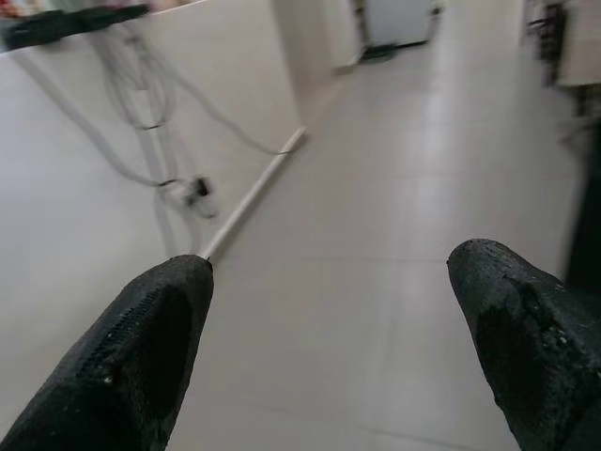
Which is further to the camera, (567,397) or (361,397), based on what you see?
(361,397)

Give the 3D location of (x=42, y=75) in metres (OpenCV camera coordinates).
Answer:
(-0.544, -0.309, 0.815)

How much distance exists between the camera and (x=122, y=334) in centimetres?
6.5

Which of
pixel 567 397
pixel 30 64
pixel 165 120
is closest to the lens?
pixel 567 397

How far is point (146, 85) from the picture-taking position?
1058mm

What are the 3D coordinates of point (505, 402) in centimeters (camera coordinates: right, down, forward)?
(4.0, 3.6, 7.6)

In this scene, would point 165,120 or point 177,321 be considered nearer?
point 177,321

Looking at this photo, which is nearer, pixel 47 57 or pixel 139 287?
pixel 139 287

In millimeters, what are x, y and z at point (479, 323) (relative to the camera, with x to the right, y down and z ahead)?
(39, 22, 84)

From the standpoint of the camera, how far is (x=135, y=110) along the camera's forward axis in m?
1.03

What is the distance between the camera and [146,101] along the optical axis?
1.06m

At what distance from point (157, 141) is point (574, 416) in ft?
3.82

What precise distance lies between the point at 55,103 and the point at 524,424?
3.281ft

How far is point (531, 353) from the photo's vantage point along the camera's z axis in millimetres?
68

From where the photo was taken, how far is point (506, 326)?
0.243 ft

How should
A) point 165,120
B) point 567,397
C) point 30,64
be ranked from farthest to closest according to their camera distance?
point 165,120
point 30,64
point 567,397

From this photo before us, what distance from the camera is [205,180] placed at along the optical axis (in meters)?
1.29

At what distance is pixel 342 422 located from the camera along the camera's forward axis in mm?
864

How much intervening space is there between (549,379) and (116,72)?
1.11m

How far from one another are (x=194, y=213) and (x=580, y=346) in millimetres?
1263

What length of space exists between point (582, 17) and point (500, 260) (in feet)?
3.44

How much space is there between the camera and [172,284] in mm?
78

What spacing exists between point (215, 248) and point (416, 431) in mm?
843
